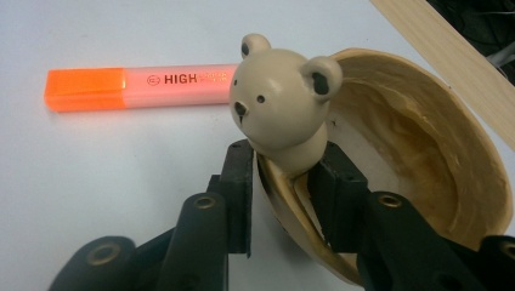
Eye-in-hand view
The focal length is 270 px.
Order the tan bear-head cup seen at [284, 86] and the orange highlighter by distance to the camera: which is closest?
Answer:
the tan bear-head cup
I'd like to know the width of the tan bear-head cup seen at [284, 86]. Report lengths in centimetres. Round it.
Answer:
3 cm
How much is the distance from the tan bear-head cup seen at [284, 86] to the orange highlighter seen at [109, 87]? Report lengths in centimetres. Round it.
Answer:
12 cm
